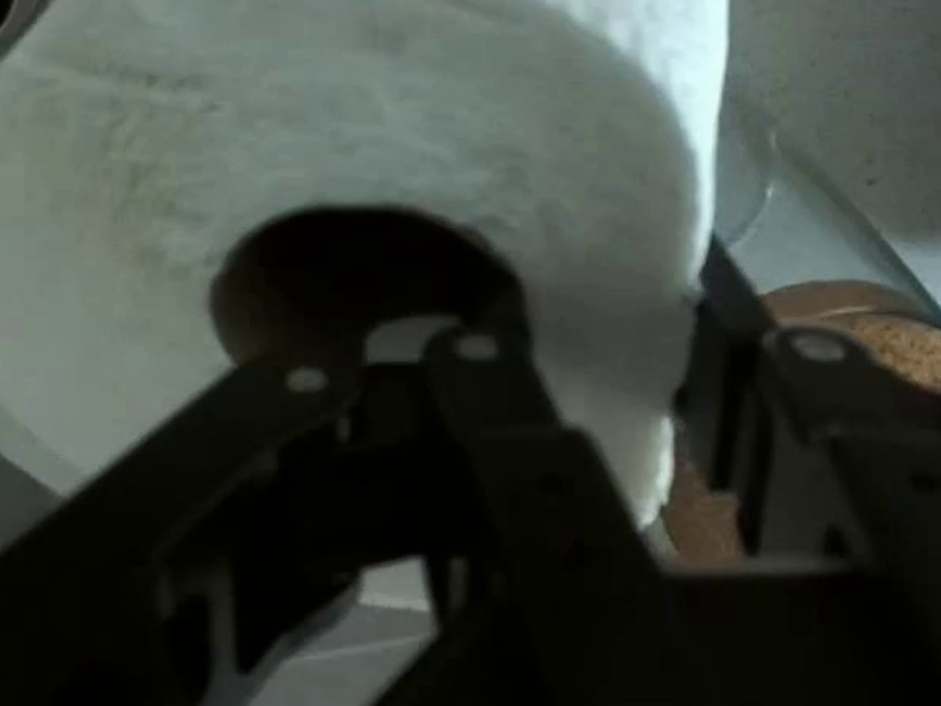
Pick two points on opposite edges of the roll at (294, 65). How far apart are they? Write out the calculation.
True span ≈ 8.9 cm
Opposite edges: (15, 48), (722, 92)
Apparent span = √((722 − 15)² + (92 − 48)²) = 708 px
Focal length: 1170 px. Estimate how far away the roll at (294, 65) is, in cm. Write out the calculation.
Distance from the camera = focal length × true span ÷ apparent span = 1170 × 8.9 ÷ 708 = 14.7 cm
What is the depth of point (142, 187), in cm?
14.9
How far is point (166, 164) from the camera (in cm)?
14.7
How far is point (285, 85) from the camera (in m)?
0.14
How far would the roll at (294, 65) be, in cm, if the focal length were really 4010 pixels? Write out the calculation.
Distance from the camera = focal length × true span ÷ apparent span = 4010 × 8.9 ÷ 708 = 50.4 cm
